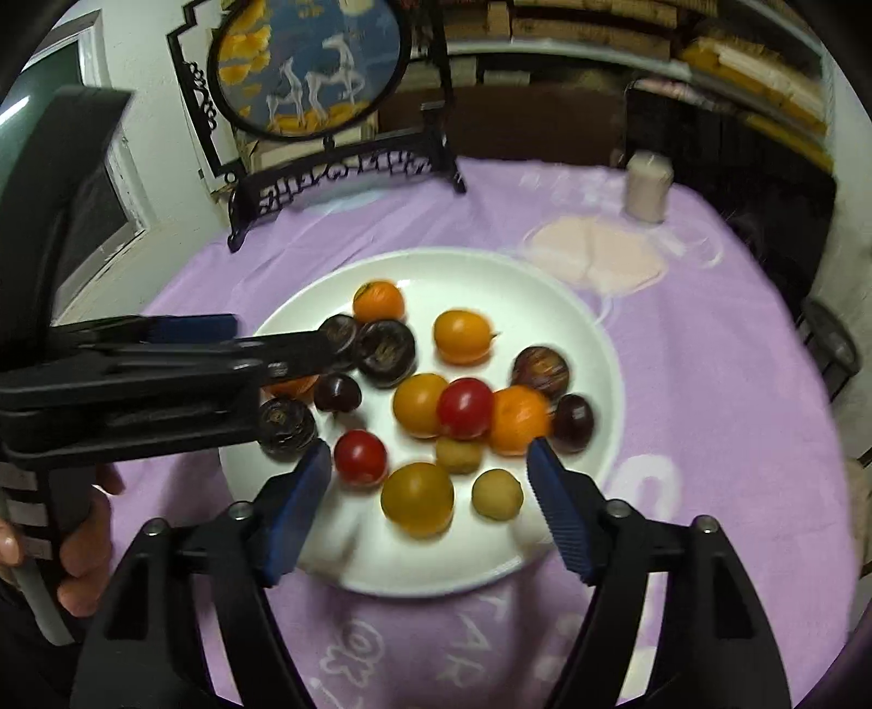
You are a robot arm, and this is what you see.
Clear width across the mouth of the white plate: 9.6 inches
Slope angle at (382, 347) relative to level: 38 deg
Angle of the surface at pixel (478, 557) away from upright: 41 deg
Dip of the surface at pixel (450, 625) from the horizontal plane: 0 deg
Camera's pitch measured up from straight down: 43 deg
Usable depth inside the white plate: 1.1 inches
